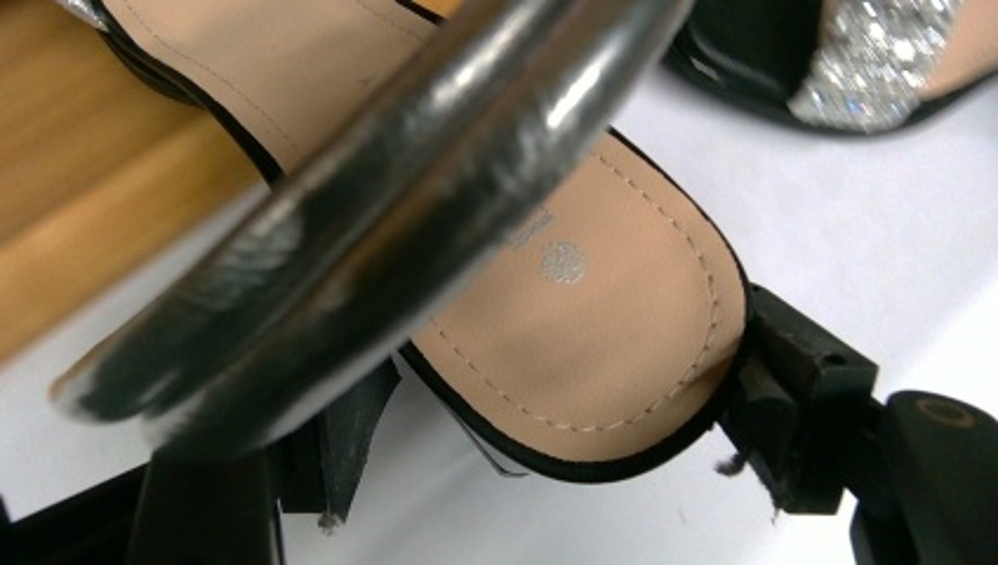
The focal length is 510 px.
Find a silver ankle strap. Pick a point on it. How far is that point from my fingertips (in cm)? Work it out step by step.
Where the fingertips would meet: at (542, 316), depth ≈ 11.4 cm
Silver ankle strap: at (874, 60), depth ≈ 14.2 cm
Ahead = object depth - fingertip depth = 14.2 - 11.4 = 2.8 cm
Right of the fingertips ≈ 9.6 cm
Down from the fingertips ≈ -7.0 cm
Total distance = sqrt(ahead^2 + right^2 + down^2) = sqrt(2.8^2 + 9.6^2 + (-7.0)^2) = 12.2 cm
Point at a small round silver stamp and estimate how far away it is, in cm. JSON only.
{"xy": [563, 264], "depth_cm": 7.9}
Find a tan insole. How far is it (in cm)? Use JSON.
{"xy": [580, 344], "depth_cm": 7.6}
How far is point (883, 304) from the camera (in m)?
0.166
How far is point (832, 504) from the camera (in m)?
0.074
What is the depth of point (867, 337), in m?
0.164
